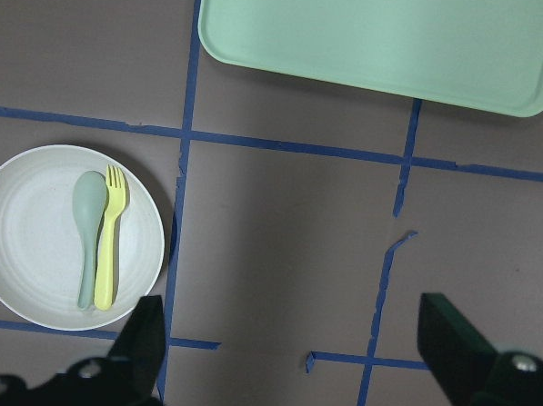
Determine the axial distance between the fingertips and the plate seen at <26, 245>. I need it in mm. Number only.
291
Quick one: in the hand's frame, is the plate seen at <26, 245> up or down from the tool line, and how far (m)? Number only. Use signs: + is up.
-0.071
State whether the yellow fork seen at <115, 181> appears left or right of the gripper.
left
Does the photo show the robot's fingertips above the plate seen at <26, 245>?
no
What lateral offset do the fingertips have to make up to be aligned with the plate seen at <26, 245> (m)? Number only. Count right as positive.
-0.273
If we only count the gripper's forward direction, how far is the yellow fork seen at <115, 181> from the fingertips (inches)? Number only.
11.2
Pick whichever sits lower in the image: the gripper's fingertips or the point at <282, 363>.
the point at <282, 363>
